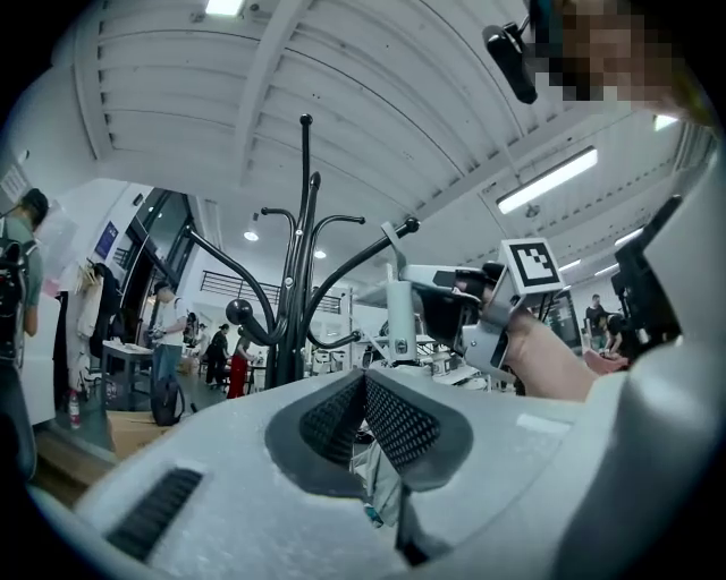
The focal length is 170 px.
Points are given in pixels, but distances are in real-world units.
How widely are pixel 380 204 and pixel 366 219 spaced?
28.1 centimetres

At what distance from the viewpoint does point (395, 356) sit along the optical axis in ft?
0.583

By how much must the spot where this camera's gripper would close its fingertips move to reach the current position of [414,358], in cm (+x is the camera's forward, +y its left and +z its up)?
(6.4, -4.7, -2.4)

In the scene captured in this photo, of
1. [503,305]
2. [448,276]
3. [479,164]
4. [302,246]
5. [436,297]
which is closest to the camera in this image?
[503,305]

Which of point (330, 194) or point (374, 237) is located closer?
point (330, 194)

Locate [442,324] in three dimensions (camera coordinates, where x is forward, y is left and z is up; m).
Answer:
(0.216, -0.106, -0.050)

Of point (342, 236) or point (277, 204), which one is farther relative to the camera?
point (342, 236)

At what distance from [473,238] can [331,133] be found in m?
2.428

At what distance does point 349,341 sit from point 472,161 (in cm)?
192.7

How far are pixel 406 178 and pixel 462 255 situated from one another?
1996mm

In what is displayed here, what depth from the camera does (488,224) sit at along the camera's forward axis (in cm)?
207.3

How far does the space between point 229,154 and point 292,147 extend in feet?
1.749

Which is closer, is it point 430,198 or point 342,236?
point 430,198

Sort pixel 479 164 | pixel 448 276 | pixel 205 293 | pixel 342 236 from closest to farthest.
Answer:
pixel 448 276 → pixel 479 164 → pixel 342 236 → pixel 205 293

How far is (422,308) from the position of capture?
229 mm

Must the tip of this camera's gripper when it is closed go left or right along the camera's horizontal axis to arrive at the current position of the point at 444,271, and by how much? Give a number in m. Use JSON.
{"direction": "right", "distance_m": 0.083}

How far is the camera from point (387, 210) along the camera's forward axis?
6.361 ft

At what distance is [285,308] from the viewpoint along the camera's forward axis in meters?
0.235

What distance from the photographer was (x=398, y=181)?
155.9 cm

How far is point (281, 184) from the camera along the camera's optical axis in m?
1.506

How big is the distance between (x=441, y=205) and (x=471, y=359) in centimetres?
191.2

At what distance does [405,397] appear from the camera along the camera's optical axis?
0.072m

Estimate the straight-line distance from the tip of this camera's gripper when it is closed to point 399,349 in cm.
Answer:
7.5

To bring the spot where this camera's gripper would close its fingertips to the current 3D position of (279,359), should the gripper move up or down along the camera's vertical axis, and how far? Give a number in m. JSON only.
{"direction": "down", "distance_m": 0.049}

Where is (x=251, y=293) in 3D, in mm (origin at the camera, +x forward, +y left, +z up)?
(5430, 4009, -234)

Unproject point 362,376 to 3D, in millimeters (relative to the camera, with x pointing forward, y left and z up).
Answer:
(98, 1, -55)

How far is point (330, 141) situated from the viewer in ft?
3.788
